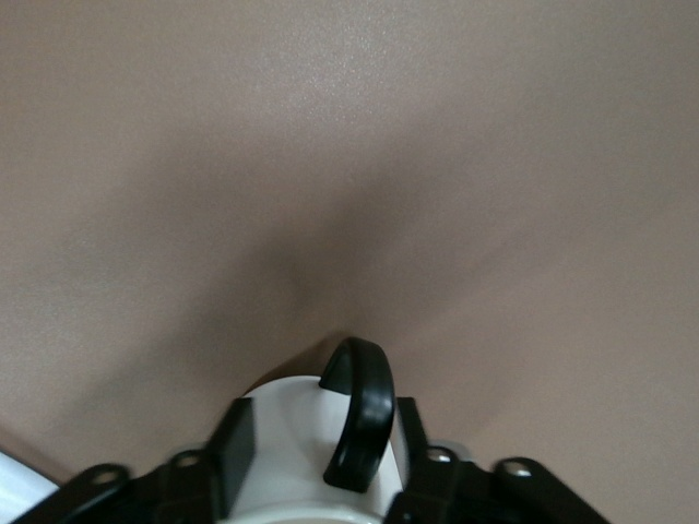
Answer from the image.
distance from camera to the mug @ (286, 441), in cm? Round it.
15 centimetres or so.
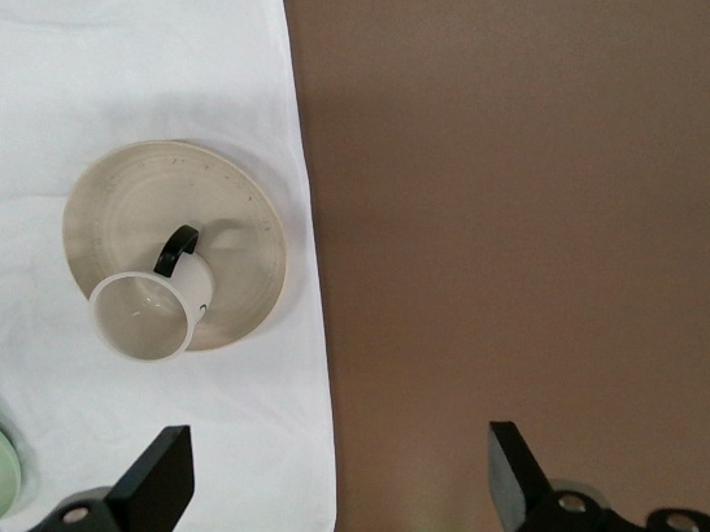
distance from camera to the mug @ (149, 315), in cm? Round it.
56 centimetres or so.
